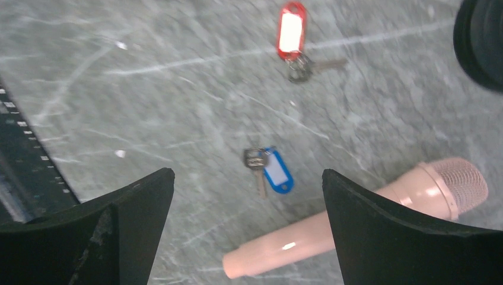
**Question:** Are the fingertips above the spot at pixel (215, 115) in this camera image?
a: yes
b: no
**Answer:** b

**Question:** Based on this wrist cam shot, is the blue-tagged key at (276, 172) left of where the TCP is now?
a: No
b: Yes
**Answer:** a

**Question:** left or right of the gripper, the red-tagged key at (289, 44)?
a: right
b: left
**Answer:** a

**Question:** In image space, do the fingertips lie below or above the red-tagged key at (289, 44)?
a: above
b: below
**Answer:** b

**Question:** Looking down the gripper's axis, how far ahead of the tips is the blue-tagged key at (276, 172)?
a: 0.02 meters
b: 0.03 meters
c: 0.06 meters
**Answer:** c

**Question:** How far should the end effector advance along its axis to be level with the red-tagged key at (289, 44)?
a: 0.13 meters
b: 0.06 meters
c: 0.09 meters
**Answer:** a

